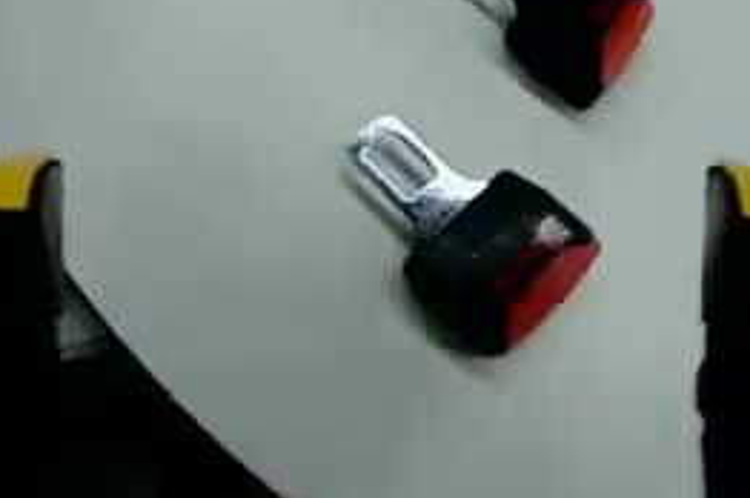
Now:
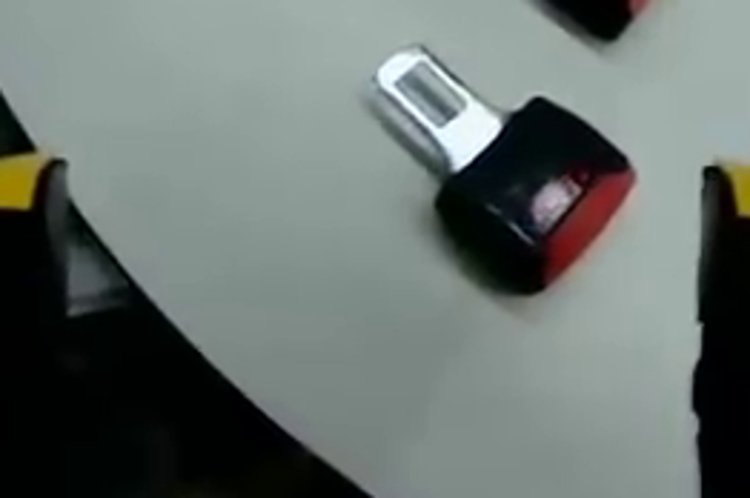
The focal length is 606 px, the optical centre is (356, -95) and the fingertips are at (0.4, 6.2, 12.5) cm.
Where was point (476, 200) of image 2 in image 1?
[443, 267]
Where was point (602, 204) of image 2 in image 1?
[566, 273]
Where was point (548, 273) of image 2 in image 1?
[511, 336]
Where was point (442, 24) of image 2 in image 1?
[416, 92]
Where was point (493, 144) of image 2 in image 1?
[462, 213]
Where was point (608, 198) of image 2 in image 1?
[572, 268]
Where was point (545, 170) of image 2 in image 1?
[511, 239]
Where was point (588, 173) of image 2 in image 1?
[553, 243]
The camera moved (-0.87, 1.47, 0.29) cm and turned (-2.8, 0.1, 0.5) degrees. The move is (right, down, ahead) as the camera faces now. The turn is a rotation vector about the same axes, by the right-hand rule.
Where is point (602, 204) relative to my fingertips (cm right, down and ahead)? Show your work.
Match in image 1: (566, 273)
Lens distortion: large, but it has little effect on this depth
Without the rotation = (566, 273) rotated by (2.8, -0.1, -0.5) degrees = (562, 232)
Disparity in x = 562 - 602 = -40 px
Pixels from centre = 562 - 356 = 206 px
Depth = (focal length * move right - pixels from centre * move ahead) / disparity = (606 * (-0.87) - 206 * 0.29) / (-40) = (-527.22 - 59.74) / (-40) = -586.96 / (-40) = 14.7 cm
Right of the camera: about 7.0 cm
Down from the camera: about 8.5 cm
From the fingertips = (right, down, depth) - fingertips = (7.0, 8.5, 14.7) - (0.4, 6.2, 12.5) = (6.6, 2.3, 2.2) cm
Between the fingers? no
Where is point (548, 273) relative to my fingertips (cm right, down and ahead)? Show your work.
Match in image 1: (511, 336)
Lens distortion: large, but it has little effect on this depth
Without the rotation = (511, 336) rotated by (2.8, -0.1, -0.5) degrees = (508, 291)
Disparity in x = 508 - 548 = -40 px
Pixels from centre = 508 - 356 = 152 px
Depth = (focal length * move right - pixels from centre * move ahead) / disparity = (606 * (-0.87) - 152 * 0.29) / (-40) = (-527.22 - 44.08) / (-40) = -571.3 / (-40) = 14.3 cm
Right of the camera: about 5.4 cm
Down from the camera: about 10.5 cm
From the fingertips = (right, down, depth) - fingertips = (5.4, 10.5, 14.3) - (0.4, 6.2, 12.5) = (5.0, 4.3, 1.8) cm
Between the fingers? no
